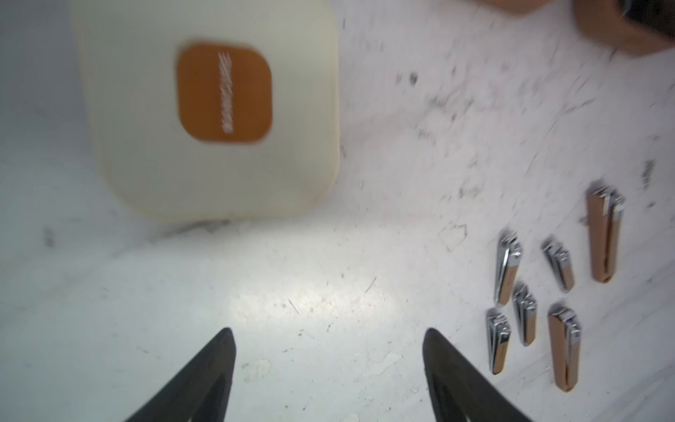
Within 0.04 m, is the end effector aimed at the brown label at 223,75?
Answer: No.
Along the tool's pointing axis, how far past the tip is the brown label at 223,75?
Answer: Around 5.7 cm.
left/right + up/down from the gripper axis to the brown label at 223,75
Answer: Left: 4.9 cm and up: 9.0 cm.
